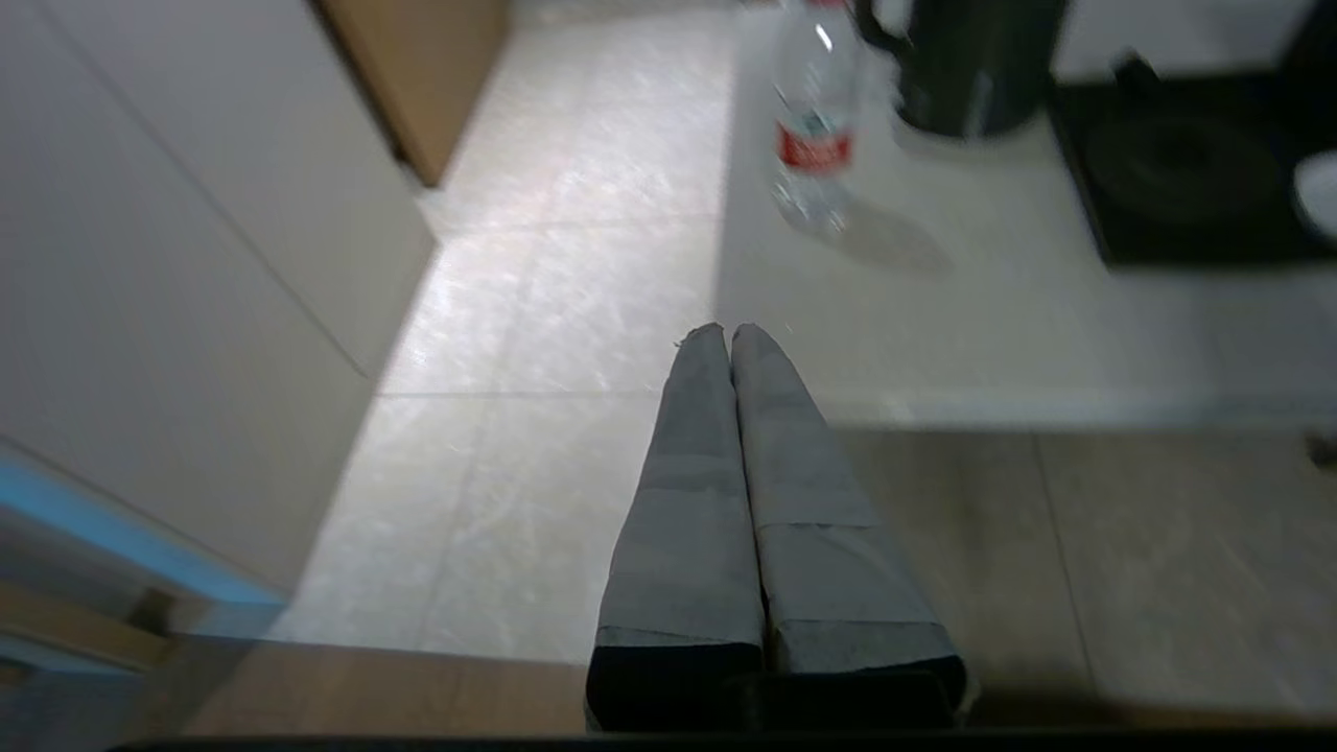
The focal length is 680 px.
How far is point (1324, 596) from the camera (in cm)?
111.3
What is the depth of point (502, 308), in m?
1.823
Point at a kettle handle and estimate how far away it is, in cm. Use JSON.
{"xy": [880, 38], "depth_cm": 59.4}
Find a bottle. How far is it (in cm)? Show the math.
Location: (819, 40)
Opposite edges: (777, 113), (854, 118)
Apparent size = √((854 − 777)² + (118 − 113)²) = 77 px
Actual size ≈ 5.9 cm
Depth = focal length × actual size / apparent size = 680 × 5.9 / 77 = 52.1 cm
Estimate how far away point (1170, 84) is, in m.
0.629
